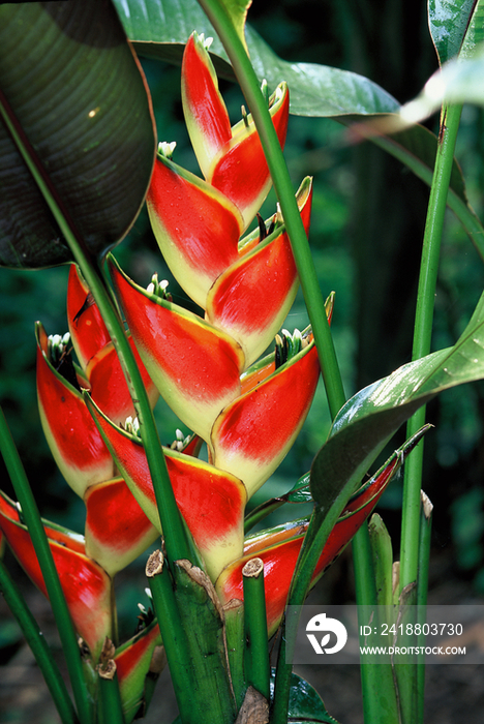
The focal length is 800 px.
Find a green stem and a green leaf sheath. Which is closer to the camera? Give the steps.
Green stem: pixel (425, 333), depth ~ 57.6 cm
Green leaf sheath: pixel (255, 628), depth ~ 49.7 cm
Depths: 49.7 < 57.6
Closer to the camera: green leaf sheath
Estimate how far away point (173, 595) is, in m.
0.49
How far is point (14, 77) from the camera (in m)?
0.43
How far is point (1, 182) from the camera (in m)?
0.47
